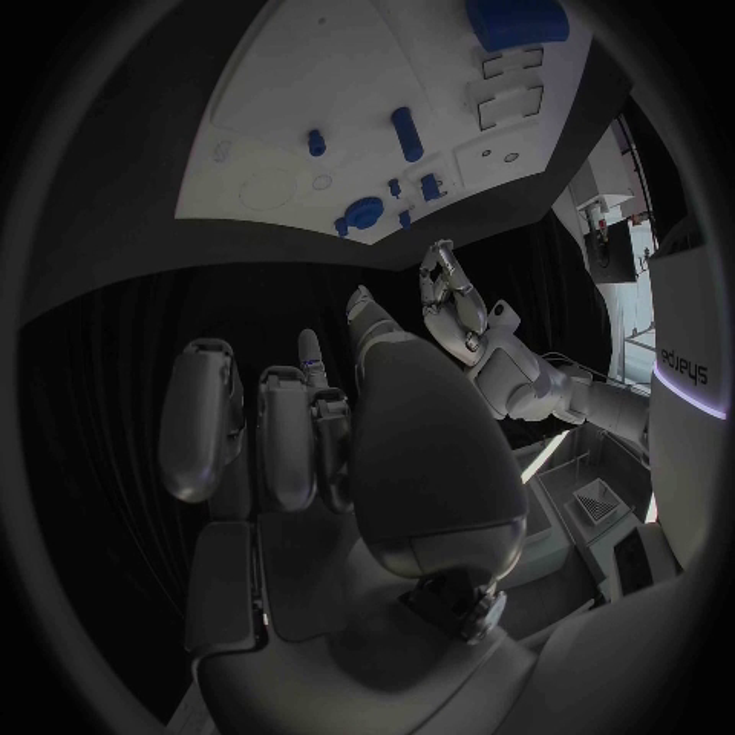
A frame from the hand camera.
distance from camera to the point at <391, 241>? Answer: around 18.9 inches
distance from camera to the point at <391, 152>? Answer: around 7.1 inches
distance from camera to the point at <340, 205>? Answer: around 10.2 inches
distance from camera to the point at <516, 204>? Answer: around 14.1 inches
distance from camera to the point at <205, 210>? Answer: around 6.1 inches
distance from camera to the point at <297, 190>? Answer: around 7.7 inches
